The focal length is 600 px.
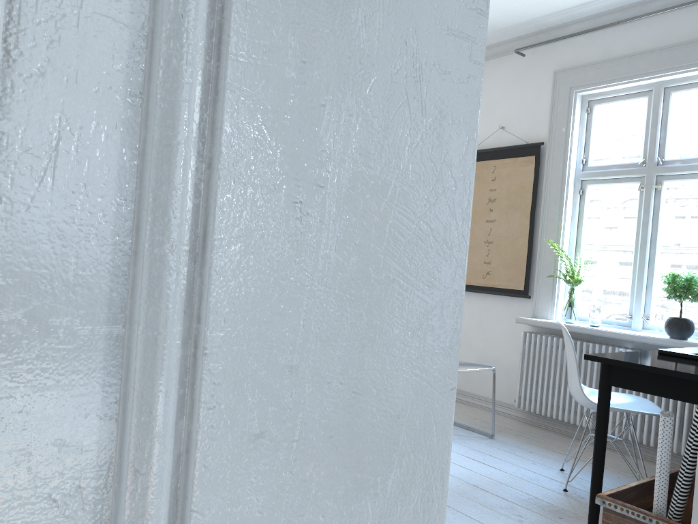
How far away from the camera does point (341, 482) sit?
227 millimetres

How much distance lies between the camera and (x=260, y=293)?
20 cm

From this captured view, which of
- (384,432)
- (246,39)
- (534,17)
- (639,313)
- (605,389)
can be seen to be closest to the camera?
(246,39)

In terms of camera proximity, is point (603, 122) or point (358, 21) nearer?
point (358, 21)

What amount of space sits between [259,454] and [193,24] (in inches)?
5.5

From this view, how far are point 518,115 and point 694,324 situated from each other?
1981 mm

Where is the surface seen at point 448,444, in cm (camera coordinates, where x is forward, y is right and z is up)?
(26, 4, -7)

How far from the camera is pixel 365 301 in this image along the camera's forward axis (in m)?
0.23

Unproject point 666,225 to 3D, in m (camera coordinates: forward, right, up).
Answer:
(3.81, 2.00, 0.30)

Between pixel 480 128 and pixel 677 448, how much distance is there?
8.92ft

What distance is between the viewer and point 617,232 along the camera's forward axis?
406 centimetres

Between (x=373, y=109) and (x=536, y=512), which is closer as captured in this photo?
(x=373, y=109)

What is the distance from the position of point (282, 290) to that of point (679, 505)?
7.29ft

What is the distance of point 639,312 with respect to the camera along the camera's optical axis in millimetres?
3867

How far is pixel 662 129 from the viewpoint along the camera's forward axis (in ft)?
12.6

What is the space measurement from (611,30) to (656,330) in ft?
6.57

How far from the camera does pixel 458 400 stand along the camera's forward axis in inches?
191

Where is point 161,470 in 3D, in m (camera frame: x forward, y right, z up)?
(0.19, -0.06, -0.06)

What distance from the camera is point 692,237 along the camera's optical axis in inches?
145

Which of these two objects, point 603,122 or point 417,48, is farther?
point 603,122

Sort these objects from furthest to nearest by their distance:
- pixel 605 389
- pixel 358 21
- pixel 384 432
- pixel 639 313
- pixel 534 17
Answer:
pixel 534 17, pixel 639 313, pixel 605 389, pixel 384 432, pixel 358 21

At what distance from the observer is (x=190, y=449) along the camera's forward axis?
0.62ft

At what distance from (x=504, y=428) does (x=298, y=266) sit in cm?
421
